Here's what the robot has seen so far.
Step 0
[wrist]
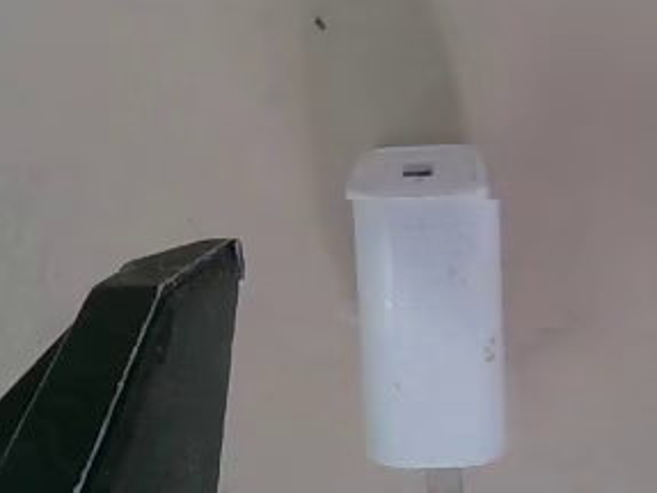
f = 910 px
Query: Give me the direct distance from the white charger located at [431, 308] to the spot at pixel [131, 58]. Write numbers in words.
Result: seventy-one millimetres
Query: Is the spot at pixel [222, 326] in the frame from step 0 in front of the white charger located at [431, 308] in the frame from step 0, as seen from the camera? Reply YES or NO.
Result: YES
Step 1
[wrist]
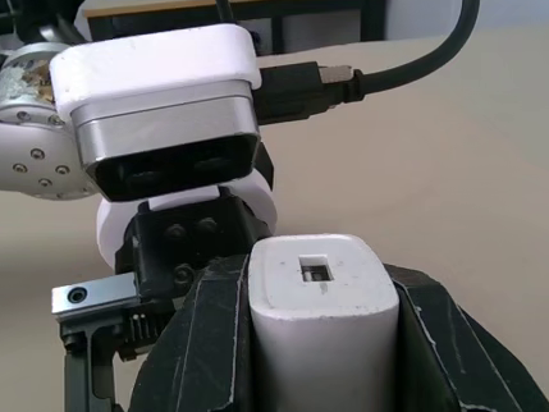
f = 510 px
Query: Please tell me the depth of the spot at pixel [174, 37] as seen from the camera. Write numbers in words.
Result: one hundred fourteen millimetres
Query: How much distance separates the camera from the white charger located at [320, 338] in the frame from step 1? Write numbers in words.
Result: sixty-eight millimetres
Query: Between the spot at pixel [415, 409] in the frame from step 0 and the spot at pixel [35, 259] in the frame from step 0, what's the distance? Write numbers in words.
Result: eighty-two millimetres
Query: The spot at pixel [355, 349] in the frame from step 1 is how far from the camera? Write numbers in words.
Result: sixty-nine millimetres
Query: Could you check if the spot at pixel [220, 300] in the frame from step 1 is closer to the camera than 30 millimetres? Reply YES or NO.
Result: NO
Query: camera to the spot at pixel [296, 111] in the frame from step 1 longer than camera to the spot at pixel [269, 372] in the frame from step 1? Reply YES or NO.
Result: YES
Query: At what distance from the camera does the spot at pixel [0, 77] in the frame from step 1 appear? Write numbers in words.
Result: two hundred eighteen millimetres
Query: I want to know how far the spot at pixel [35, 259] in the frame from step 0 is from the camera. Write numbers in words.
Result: one hundred eighty-two millimetres
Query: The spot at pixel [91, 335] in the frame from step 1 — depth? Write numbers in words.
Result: one hundred fifty millimetres
